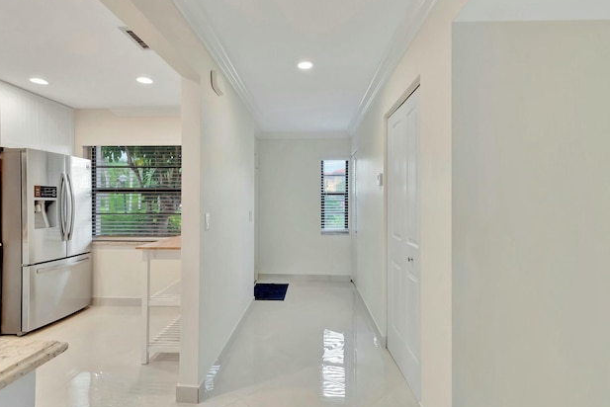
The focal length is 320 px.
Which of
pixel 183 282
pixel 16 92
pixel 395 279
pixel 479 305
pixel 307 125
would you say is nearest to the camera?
pixel 479 305

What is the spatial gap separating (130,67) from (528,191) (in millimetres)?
3178

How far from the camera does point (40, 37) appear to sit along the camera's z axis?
231 cm

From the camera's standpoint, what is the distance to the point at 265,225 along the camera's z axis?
5.61 metres

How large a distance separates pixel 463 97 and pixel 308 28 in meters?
1.17

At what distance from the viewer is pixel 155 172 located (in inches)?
170

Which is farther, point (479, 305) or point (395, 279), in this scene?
point (395, 279)

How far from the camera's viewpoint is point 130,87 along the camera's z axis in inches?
131

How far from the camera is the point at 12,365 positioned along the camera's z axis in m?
0.65

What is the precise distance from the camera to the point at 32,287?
3.25m

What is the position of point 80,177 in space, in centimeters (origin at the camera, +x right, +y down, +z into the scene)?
(-277, -32, 389)

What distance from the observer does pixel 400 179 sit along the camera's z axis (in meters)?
2.58

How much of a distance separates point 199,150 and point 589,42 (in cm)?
221

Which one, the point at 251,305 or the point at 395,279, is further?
the point at 251,305

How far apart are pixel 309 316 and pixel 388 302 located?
1.18 meters

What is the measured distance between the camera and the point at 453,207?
1.54 metres

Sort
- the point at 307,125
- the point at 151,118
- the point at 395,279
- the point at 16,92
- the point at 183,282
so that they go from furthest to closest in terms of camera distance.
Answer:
the point at 307,125 → the point at 151,118 → the point at 16,92 → the point at 395,279 → the point at 183,282

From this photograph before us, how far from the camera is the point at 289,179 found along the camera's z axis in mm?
5581

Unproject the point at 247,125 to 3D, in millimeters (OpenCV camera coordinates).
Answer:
(-692, -934, 3823)

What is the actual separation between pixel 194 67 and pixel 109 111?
2827 mm

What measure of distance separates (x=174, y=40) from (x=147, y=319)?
222cm

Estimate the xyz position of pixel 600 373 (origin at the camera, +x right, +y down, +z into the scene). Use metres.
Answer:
(1.45, 0.84, 1.57)

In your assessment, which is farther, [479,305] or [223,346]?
[223,346]
